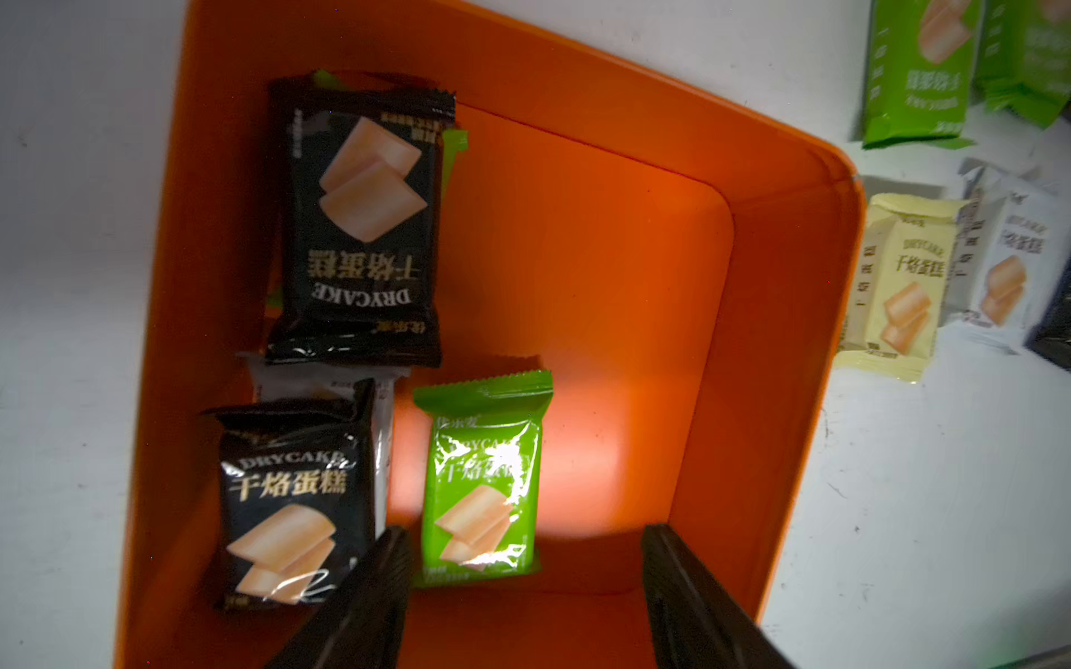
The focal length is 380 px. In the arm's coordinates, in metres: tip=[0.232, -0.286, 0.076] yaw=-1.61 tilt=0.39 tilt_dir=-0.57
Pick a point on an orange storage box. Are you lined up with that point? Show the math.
Orange storage box: at (649, 235)
Spot straight below the gripper: (503, 450)
Gap right in the picture ≈ 0.067 m
Gap up in the picture ≈ 0.078 m
Picture right, in the arm's axes = (cos(yaw), sin(yaw)) = (cos(-1.61), sin(-1.61)) = (-0.039, -0.999)
Picture up, in the arm's axes = (-sin(yaw), cos(yaw)) = (0.999, -0.039)
Move = gap right × picture right + gap up × picture up = 0.067 × (-0.039, -0.999) + 0.078 × (0.999, -0.039) = (0.075, -0.070) m
Target = tip + move = (0.232, -0.286) + (0.075, -0.070) = (0.307, -0.356) m
Distance to move = √(0.075² + (-0.070)²) = 0.103 m
Lined up (within 0.02 m)? 0.103 ≥ 0.02, so no
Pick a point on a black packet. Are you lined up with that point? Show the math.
Black packet: at (358, 254)
Spot straight below the gripper: (503, 450)
Gap right in the picture ≈ -0.045 m
Gap up in the picture ≈ 0.068 m
Picture right, in the arm's axes = (cos(yaw), sin(yaw)) = (cos(-1.61), sin(-1.61)) = (-0.039, -0.999)
Picture up, in the arm's axes = (-sin(yaw), cos(yaw)) = (0.999, -0.039)
Move = gap right × picture right + gap up × picture up = -0.045 × (-0.039, -0.999) + 0.068 × (0.999, -0.039) = (0.070, 0.042) m
Target = tip + move = (0.232, -0.286) + (0.070, 0.042) = (0.302, -0.244) m
Distance to move = √(0.070² + 0.042²) = 0.082 m
Lined up (within 0.02 m)? 0.082 ≥ 0.02, so no
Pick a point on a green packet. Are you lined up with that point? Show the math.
Green packet: at (481, 493)
Spot straight below the gripper: (503, 450)
Gap right in the picture ≈ -0.008 m
Gap up in the picture ≈ -0.015 m
Picture right, in the arm's axes = (cos(yaw), sin(yaw)) = (cos(-1.61), sin(-1.61)) = (-0.039, -0.999)
Picture up, in the arm's axes = (-sin(yaw), cos(yaw)) = (0.999, -0.039)
Move = gap right × picture right + gap up × picture up = -0.008 × (-0.039, -0.999) + (-0.015) × (0.999, -0.039) = (-0.015, 0.009) m
Target = tip + move = (0.232, -0.286) + (-0.015, 0.009) = (0.217, -0.277) m
Distance to move = √((-0.015)² + 0.009²) = 0.017 m
Lined up (within 0.02 m)? 0.017 < 0.02, so yes
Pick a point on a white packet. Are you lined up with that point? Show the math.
White packet: at (310, 379)
Spot straight below the gripper: (503, 450)
Gap right in the picture ≈ -0.065 m
Gap up in the picture ≈ 0.029 m
Picture right, in the arm's axes = (cos(yaw), sin(yaw)) = (cos(-1.61), sin(-1.61)) = (-0.039, -0.999)
Picture up, in the arm's axes = (-sin(yaw), cos(yaw)) = (0.999, -0.039)
Move = gap right × picture right + gap up × picture up = -0.065 × (-0.039, -0.999) + 0.029 × (0.999, -0.039) = (0.032, 0.064) m
Target = tip + move = (0.232, -0.286) + (0.032, 0.064) = (0.264, -0.222) m
Distance to move = √(0.032² + 0.064²) = 0.072 m
Lined up (within 0.02 m)? 0.072 ≥ 0.02, so no
